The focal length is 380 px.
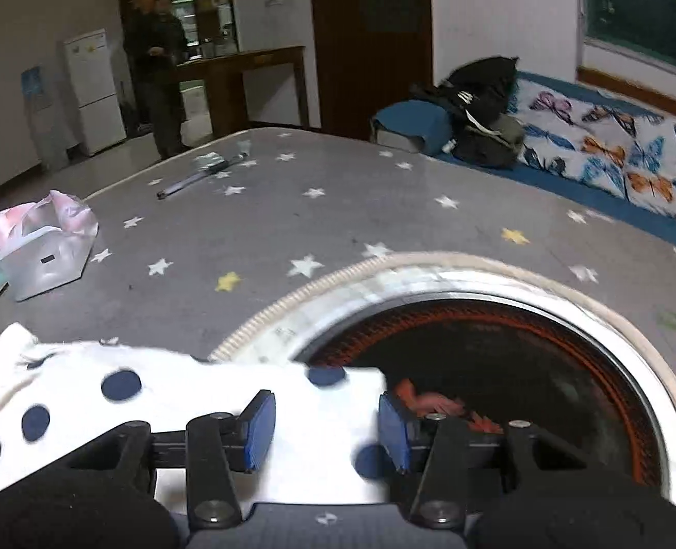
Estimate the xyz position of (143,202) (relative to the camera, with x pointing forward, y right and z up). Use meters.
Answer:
(0.438, -0.245, 0.096)

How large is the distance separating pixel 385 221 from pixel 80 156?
4.71 m

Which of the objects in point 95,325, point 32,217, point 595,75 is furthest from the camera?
point 595,75

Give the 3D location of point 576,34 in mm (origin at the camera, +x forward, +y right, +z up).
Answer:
(1291, 1129, 1172)

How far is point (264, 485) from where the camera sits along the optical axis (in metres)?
0.12

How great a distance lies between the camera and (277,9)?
7.347 feet

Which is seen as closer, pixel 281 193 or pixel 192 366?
pixel 192 366

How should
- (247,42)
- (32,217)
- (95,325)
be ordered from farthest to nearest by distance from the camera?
(247,42) > (32,217) > (95,325)

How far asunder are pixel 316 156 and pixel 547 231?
321 mm

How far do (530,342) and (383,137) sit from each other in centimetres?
123.2

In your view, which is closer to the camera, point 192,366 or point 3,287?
point 192,366

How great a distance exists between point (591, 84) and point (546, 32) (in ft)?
1.28

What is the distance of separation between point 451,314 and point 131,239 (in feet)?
1.05

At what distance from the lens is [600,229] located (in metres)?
0.34

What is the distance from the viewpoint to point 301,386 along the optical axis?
17.8 centimetres

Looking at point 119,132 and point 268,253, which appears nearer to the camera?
point 268,253

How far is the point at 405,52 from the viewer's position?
2012 mm

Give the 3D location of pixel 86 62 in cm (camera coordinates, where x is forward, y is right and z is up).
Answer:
(299.7, -265.0, 236.1)

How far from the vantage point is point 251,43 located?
100.10 inches

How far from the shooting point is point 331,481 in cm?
12.6

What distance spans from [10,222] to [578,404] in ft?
1.85

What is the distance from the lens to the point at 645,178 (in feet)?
3.80

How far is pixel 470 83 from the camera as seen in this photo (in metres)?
1.57
